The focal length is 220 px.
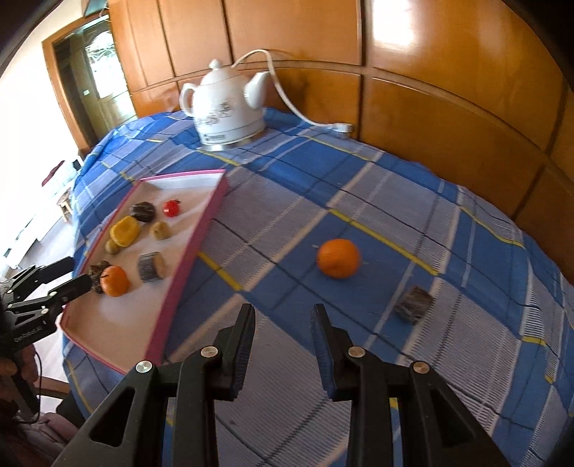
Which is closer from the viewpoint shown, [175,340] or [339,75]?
[175,340]

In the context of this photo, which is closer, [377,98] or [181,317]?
[181,317]

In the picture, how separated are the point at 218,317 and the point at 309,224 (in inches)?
6.06

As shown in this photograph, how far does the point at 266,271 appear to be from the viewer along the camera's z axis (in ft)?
0.776

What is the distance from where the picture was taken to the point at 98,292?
21.7 cm

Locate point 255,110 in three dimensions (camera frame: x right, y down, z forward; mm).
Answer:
(-54, -280, 374)

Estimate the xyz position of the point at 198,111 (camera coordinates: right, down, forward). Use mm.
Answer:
(-170, -279, 354)

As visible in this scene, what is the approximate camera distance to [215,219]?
0.286 meters

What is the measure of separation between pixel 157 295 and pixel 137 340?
59 mm

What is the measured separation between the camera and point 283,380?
16.9cm

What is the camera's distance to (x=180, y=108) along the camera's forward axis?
2.432 feet

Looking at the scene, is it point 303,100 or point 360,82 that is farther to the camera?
point 303,100

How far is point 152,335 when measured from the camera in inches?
6.49

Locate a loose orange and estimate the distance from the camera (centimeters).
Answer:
(337,259), 20.6 centimeters

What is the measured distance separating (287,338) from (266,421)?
8.2 centimetres

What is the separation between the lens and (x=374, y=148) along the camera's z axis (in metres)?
0.375

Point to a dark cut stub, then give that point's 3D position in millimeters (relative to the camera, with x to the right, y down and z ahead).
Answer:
(413,304), at (119, 48, 172)

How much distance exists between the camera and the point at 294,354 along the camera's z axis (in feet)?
0.601

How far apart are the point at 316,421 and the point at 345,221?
0.745ft

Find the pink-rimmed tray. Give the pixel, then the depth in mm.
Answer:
[187,266], 228 mm
